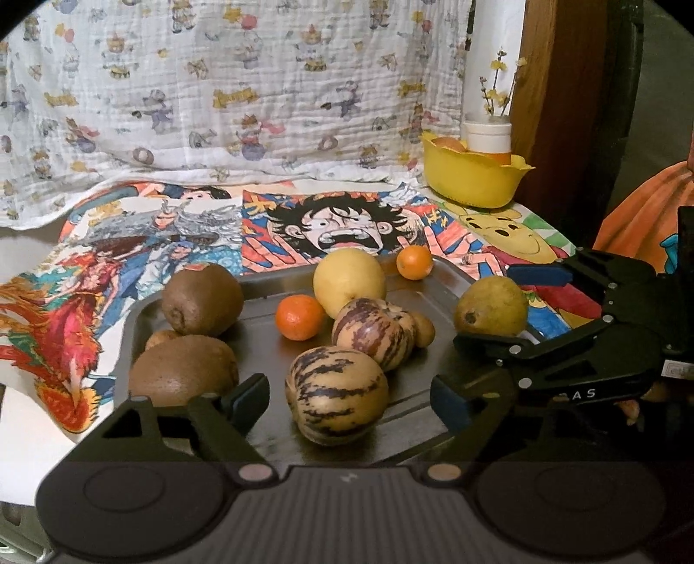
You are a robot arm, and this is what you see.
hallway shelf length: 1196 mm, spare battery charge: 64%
1. distance camera the striped melon at (336, 396)
(in centimeters) Round it. Use a full sentence.
The estimated depth of the striped melon at (336, 396) from the camera is 14 centimetres.
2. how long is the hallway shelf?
1196 mm
3. Distance of pixel (520, 242) from the lens, in centimeters? Round it. Use a full sentence.
Seen from the camera, pixel (520, 242) lies at a depth of 43 centimetres.
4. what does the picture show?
it shows two black robot grippers around a dark tray of mixed round fruits on a table with colorful cartoon pictures.
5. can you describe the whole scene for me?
a dark metal tray holding assorted fruit sits on a table covered with colorful cartoon-style prints. a black gripper reaches in from the bottom, and another black gripper on the right has a yellowish-green fruit at its jaws. behind the table there's a white cloth printed with little animals and a yellow bowl with a white pot in it.
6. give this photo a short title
fruit tray and robot gripper
